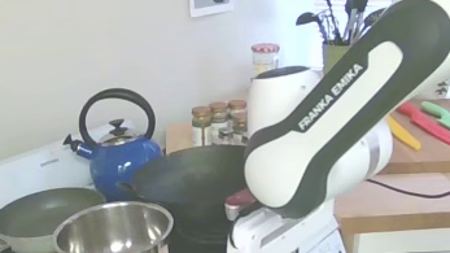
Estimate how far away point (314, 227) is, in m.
0.727
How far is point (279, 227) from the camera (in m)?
0.673
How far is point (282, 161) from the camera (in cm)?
49.8
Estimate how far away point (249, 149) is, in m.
0.536
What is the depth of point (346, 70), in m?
0.436
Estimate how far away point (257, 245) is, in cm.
64.5
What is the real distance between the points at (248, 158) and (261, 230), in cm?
14.3
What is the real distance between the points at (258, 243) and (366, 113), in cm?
26.3
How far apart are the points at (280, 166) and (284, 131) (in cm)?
3.4
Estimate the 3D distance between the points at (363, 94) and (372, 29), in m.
0.053
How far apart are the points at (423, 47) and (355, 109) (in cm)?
7.3
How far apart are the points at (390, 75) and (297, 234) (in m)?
0.336
